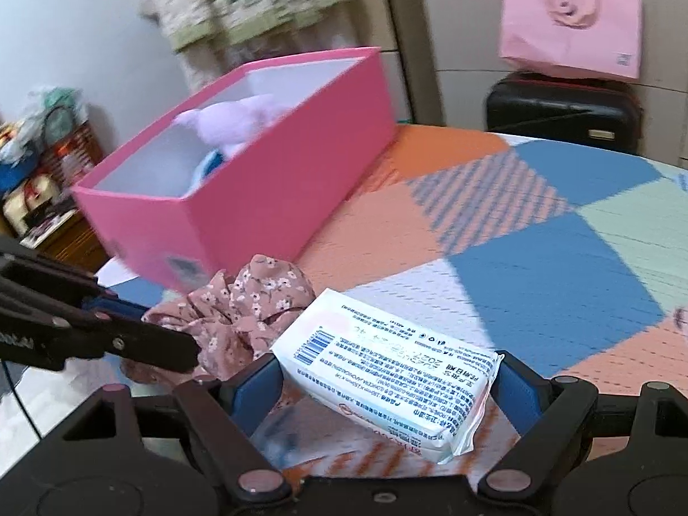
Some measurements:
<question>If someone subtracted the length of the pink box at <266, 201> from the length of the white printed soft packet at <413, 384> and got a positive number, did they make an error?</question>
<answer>Yes</answer>
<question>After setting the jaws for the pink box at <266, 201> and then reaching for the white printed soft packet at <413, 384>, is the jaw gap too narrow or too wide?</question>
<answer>Too wide</answer>
